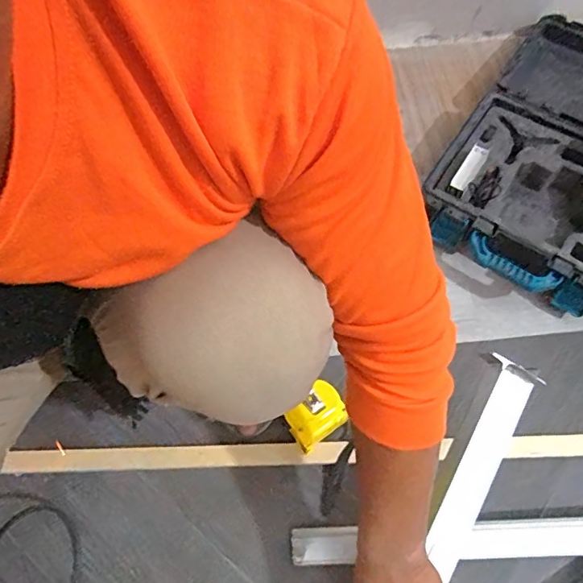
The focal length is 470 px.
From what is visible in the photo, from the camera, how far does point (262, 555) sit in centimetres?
58.3

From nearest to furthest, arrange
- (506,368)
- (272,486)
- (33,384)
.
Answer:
1. (33,384)
2. (506,368)
3. (272,486)

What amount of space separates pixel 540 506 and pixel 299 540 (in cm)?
29.8

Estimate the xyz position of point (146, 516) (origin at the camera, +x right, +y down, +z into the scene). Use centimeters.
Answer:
(-18.4, 28.6, 60.1)

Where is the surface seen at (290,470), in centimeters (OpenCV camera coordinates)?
(-0.2, 23.6, 62.2)

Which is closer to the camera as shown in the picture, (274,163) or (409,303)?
(274,163)

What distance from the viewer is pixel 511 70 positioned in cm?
84.1

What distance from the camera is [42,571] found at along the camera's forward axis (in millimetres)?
568

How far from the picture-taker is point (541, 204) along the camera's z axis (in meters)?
0.742

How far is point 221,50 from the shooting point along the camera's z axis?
0.204 metres

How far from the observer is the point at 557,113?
0.743 meters

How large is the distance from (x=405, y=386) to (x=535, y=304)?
1.507 ft

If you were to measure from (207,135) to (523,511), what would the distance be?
0.588 metres

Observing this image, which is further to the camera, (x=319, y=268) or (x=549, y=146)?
(x=549, y=146)

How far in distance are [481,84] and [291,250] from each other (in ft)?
2.427

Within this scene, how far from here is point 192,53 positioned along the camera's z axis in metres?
0.203

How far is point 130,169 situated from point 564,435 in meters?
0.633

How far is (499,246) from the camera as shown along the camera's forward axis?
667 millimetres

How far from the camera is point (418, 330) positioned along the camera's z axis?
1.120 feet

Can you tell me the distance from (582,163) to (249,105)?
0.695 m

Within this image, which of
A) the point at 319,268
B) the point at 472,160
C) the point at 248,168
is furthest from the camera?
the point at 472,160

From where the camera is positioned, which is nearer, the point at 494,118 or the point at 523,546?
the point at 523,546

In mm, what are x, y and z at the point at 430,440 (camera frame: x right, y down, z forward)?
(112, 120, 381)
